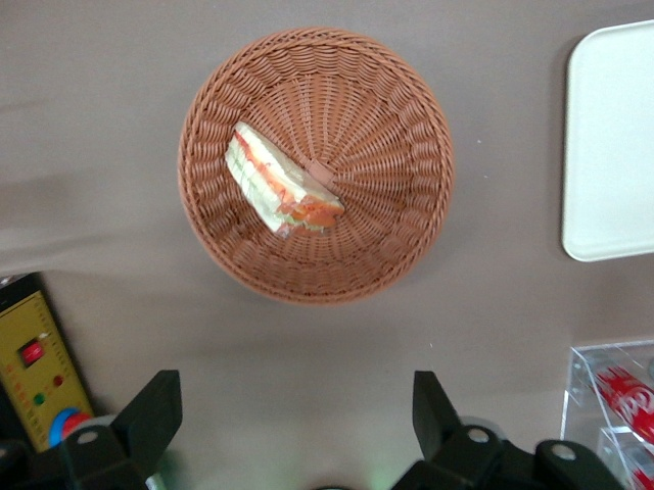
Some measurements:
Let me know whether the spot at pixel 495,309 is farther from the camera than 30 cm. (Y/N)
Y.
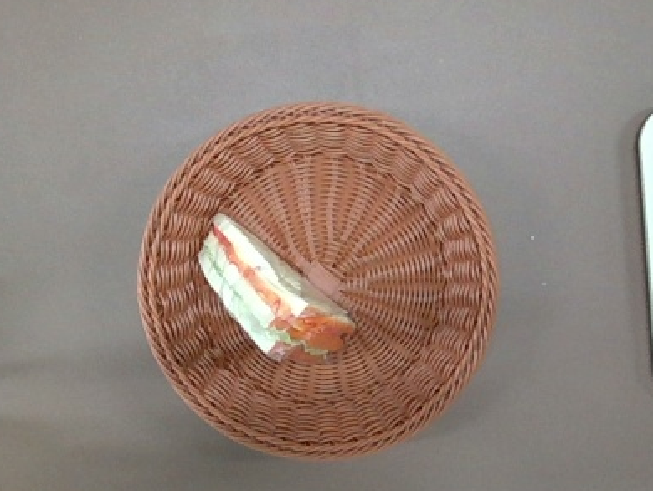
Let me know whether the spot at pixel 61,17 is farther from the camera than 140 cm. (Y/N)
N.
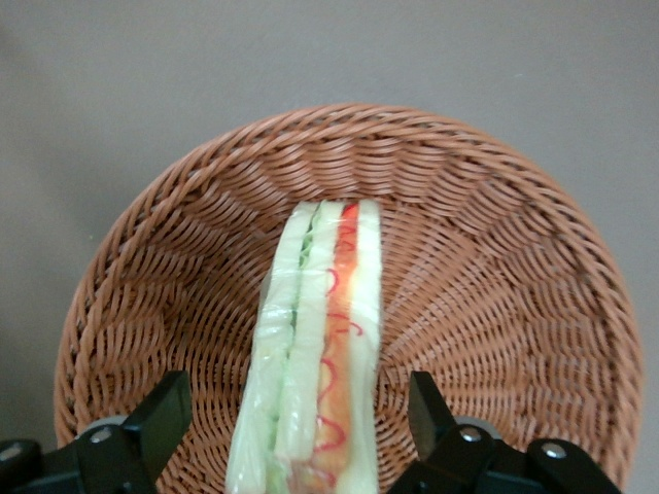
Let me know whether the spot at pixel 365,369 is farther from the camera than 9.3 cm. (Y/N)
Y.
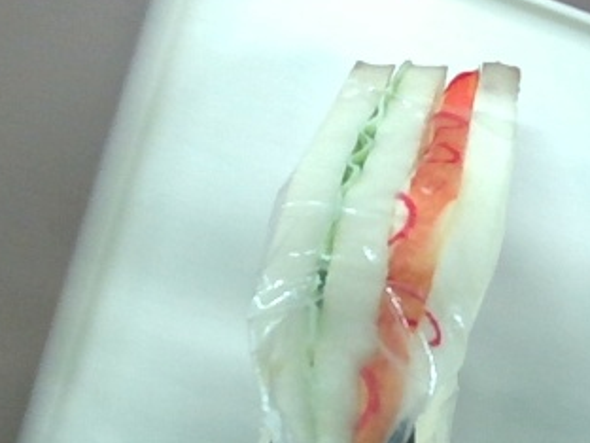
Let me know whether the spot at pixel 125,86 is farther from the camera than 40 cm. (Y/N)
N.
